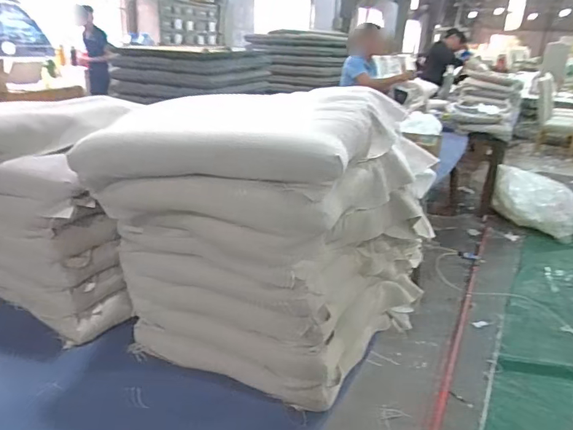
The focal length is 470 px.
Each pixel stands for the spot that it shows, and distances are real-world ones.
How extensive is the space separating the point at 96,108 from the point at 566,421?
6.693 feet

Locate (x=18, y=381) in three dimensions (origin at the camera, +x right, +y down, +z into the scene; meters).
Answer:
(-0.517, 0.321, 0.901)

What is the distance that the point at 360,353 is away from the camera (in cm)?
100.8

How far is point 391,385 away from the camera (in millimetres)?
1914

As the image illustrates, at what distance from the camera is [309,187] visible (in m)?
0.66

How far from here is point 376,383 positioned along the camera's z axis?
1.94m

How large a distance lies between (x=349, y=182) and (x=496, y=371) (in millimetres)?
1869

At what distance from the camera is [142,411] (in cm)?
85.6

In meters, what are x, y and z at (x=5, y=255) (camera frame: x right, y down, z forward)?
(-0.656, 0.094, 1.087)

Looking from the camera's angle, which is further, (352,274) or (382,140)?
(352,274)

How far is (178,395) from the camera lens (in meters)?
0.90

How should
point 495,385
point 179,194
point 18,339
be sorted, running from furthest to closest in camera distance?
point 495,385 → point 18,339 → point 179,194

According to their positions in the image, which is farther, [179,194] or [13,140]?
[13,140]

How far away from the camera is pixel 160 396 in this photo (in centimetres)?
89.0

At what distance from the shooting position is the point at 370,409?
1.89m

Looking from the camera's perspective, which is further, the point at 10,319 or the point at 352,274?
the point at 10,319

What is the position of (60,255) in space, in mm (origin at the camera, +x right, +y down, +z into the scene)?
(-460, 83, 949)

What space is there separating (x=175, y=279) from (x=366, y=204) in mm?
416

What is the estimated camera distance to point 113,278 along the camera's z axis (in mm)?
1062

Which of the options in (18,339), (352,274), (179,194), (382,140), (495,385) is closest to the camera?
(179,194)

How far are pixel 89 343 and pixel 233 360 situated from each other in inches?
13.10

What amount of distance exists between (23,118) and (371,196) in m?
0.71

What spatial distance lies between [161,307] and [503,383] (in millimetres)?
1774
